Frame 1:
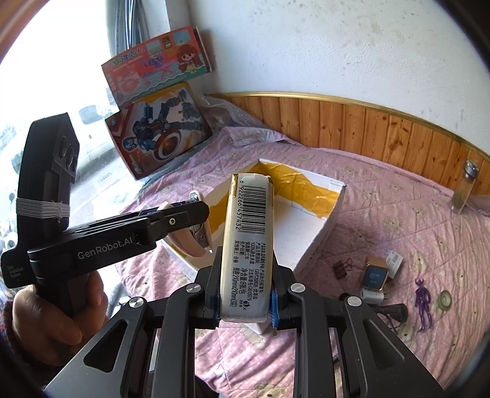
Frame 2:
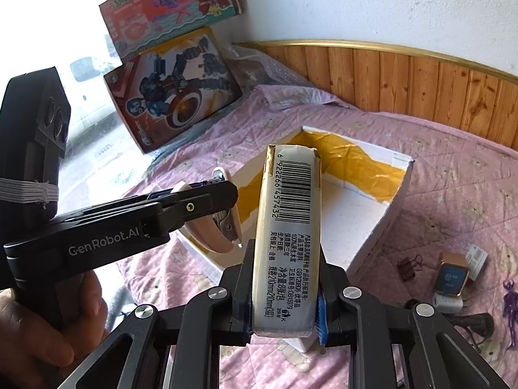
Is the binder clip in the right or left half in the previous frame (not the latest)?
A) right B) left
A) right
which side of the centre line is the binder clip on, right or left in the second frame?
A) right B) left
A) right
